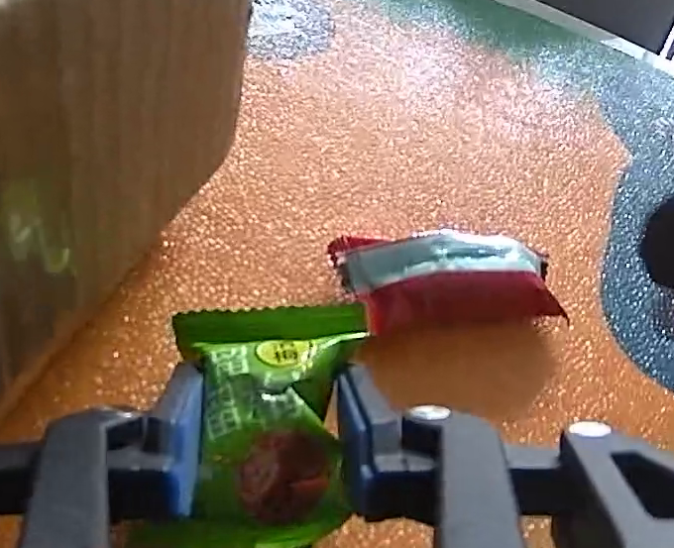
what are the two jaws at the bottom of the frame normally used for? gripping and holding objects
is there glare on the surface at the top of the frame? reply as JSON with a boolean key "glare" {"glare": true}
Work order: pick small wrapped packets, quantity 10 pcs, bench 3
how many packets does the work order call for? The work order calls for 10 pcs.
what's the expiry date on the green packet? can't tell from the photo
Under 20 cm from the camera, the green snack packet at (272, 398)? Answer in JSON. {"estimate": true}
